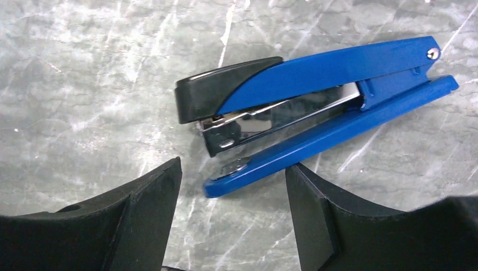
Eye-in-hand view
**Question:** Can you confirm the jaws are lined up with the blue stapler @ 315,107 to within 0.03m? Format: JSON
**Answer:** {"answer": false}

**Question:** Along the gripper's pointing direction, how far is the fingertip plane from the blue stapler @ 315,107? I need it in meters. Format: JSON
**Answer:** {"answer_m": 0.019}

